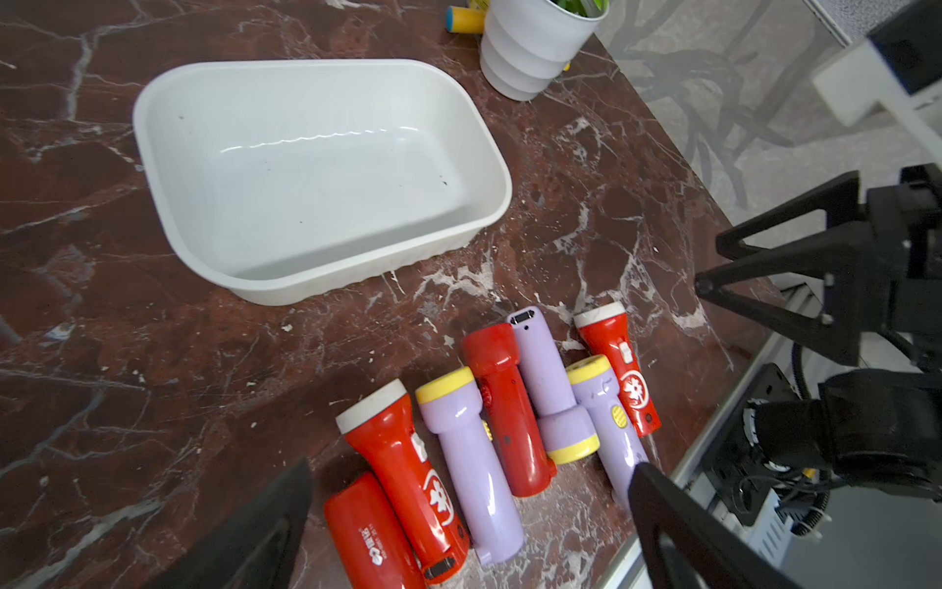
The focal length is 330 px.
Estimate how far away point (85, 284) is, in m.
0.215
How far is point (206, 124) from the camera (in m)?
0.248
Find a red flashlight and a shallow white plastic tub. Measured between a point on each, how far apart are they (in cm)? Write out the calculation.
Red flashlight: at (488, 346), depth ≈ 25.8 cm
Shallow white plastic tub: at (325, 170), depth ≈ 30.1 cm
Difference across the image ≈ 20.6 cm
Depth difference = 30.1 − 25.8 = 4.3 cm
Total distance = √(difference across the image² + depth difference²) = √(20.6² + 4.3²) = 21.0 cm
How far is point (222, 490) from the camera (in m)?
0.205
